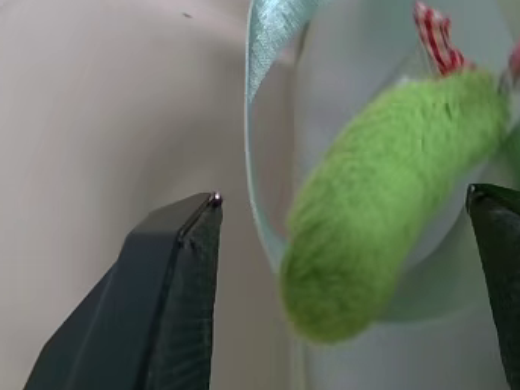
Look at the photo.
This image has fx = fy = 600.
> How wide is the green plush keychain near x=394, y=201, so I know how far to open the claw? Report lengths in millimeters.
19 mm
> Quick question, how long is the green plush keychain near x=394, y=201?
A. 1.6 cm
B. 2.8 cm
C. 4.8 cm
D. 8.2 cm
C.
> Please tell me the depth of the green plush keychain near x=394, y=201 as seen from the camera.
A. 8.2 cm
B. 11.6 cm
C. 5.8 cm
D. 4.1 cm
A.
